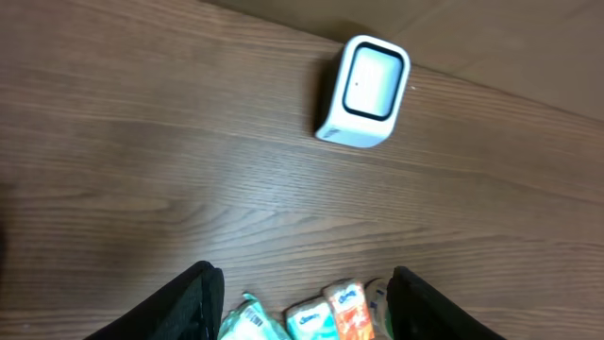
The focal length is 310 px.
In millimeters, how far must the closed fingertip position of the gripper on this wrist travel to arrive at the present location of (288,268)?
316

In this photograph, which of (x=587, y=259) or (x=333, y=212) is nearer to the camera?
(x=333, y=212)

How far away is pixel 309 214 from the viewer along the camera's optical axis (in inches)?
16.25

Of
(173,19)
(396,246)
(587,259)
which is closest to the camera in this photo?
(173,19)

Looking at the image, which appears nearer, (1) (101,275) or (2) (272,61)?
(1) (101,275)

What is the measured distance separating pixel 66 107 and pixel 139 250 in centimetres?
17.6

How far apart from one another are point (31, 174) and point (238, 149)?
0.709ft

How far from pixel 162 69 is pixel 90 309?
0.28 metres

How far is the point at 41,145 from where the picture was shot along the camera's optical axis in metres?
0.32

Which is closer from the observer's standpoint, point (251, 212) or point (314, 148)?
point (251, 212)

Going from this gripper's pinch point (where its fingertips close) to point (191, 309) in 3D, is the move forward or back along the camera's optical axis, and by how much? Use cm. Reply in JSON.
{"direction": "back", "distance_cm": 1.8}

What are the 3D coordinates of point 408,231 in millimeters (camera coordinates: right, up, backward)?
(159, -92, -463)

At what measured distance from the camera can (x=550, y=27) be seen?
379 mm

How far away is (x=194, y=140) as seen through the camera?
37.4 centimetres

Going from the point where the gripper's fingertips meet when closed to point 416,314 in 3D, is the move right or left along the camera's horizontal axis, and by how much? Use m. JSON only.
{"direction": "right", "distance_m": 0.029}

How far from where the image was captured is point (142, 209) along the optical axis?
34.8 centimetres

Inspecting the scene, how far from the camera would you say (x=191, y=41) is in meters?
0.38

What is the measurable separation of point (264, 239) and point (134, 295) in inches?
6.16

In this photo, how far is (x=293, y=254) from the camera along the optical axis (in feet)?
1.31

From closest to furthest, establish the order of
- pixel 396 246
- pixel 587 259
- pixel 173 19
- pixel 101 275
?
1. pixel 101 275
2. pixel 173 19
3. pixel 396 246
4. pixel 587 259

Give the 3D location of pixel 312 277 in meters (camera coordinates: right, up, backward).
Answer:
(0.013, -0.141, -0.406)

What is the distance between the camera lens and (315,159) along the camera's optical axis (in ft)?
1.39

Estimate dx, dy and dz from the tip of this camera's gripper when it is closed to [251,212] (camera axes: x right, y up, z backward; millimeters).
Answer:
(-64, -19, -292)

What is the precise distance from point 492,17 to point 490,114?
21.5 cm

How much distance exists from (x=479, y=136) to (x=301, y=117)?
32.7cm

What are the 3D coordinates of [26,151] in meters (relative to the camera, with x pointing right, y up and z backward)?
(-0.288, 0.020, -0.317)

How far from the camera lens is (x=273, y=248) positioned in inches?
15.45
